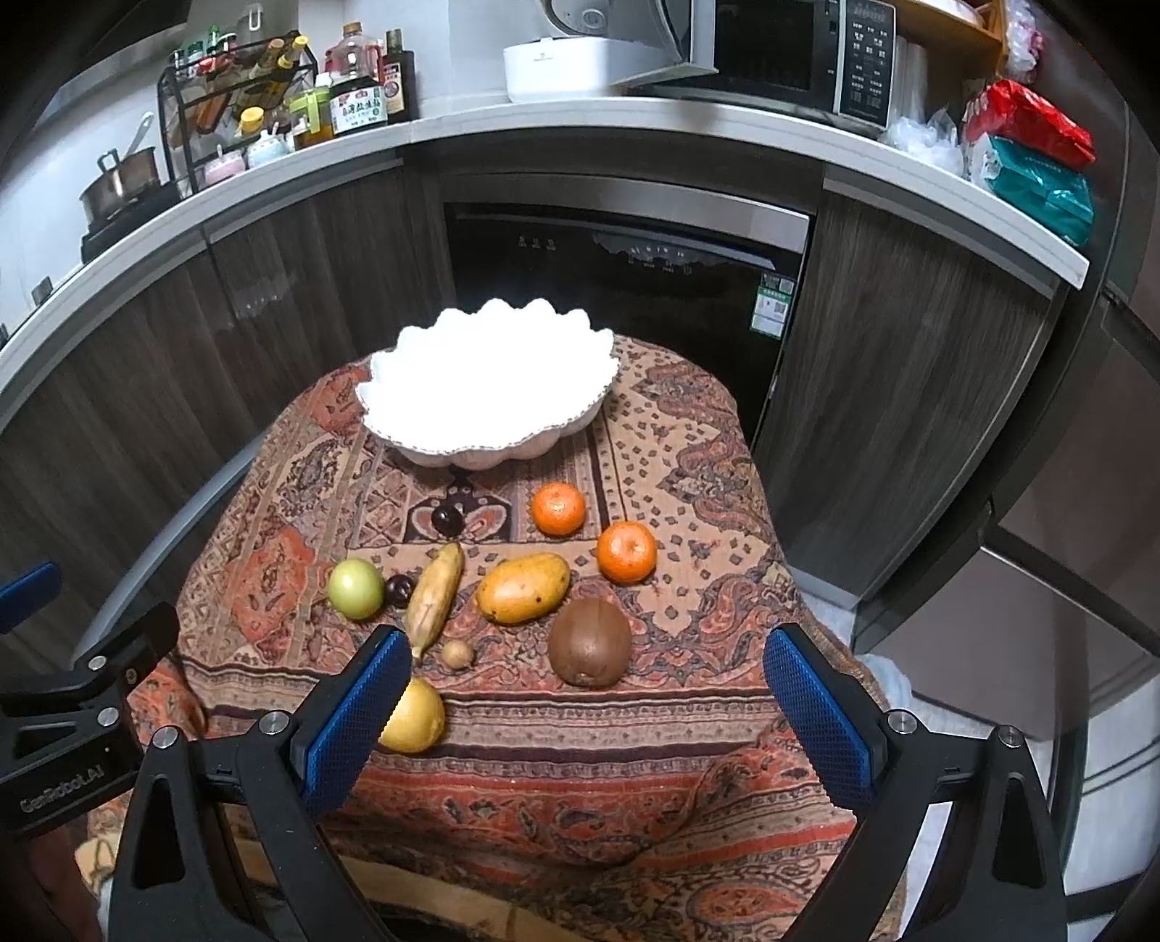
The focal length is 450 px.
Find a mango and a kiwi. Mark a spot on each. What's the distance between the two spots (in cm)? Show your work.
Mango: pixel (524, 589), depth ≈ 31.8 cm
Kiwi: pixel (589, 642), depth ≈ 27.5 cm
Offset across the image ≈ 5.3 cm
Depth offset = 31.8 - 27.5 = 4.3 cm
Total distance = √(offset across the image² + depth offset²) = √(5.3² + 4.3²) = 6.8 cm
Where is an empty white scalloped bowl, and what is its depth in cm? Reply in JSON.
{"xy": [486, 381], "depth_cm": 52.6}
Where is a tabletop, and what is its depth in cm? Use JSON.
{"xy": [726, 689], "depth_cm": 29.2}
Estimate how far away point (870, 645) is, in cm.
66.9
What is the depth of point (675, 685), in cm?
29.8
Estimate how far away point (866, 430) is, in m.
0.539
